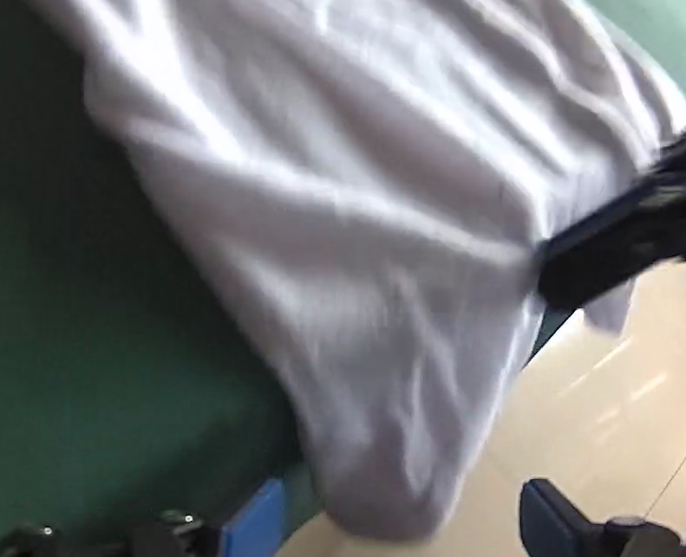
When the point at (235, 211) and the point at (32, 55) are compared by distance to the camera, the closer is the point at (235, 211).
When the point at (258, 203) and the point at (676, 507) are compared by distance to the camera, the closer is the point at (258, 203).
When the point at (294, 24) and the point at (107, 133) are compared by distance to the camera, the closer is the point at (107, 133).
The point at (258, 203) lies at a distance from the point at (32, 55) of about 11.4 centimetres.
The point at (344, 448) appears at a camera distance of 17.5 centimetres.
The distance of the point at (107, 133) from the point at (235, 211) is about 5.6 centimetres.
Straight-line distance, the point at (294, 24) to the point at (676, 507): 122.1 centimetres.
